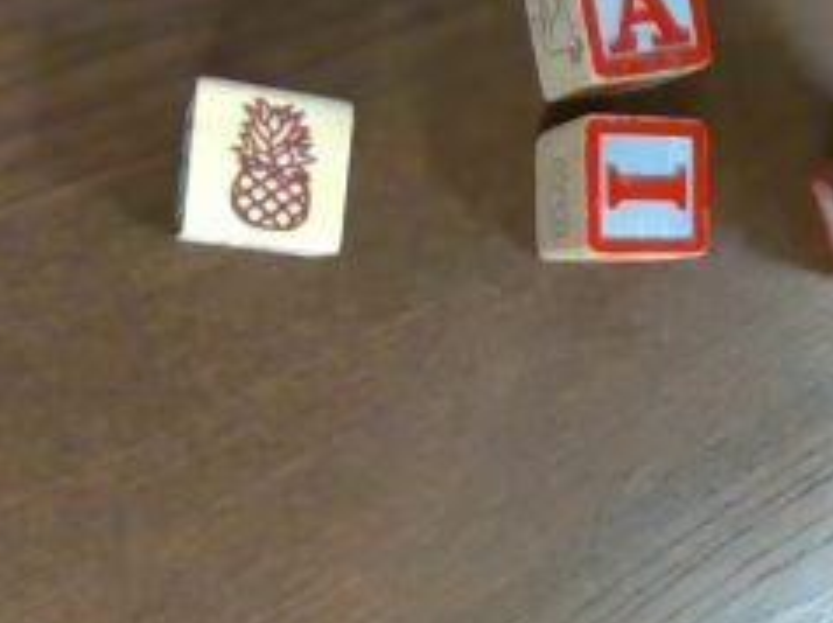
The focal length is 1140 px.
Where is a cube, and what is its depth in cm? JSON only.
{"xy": [264, 134], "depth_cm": 22.1}
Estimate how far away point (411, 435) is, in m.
0.266
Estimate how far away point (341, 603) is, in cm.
26.2
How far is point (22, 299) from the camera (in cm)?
23.5
